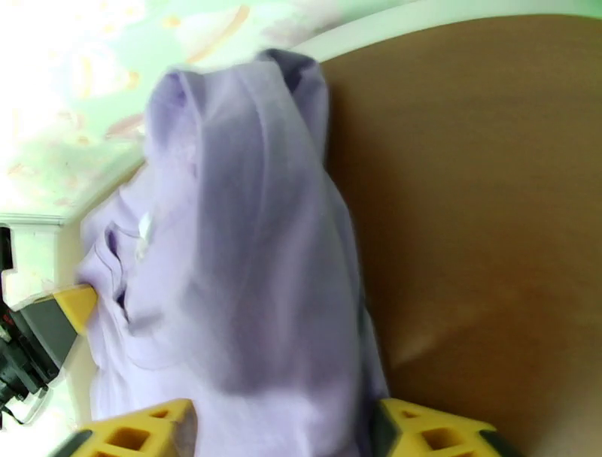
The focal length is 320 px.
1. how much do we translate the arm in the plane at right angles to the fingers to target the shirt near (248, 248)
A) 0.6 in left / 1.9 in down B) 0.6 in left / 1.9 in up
B
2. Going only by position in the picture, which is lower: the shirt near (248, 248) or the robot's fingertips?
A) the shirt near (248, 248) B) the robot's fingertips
B
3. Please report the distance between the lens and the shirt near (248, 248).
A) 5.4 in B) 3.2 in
B
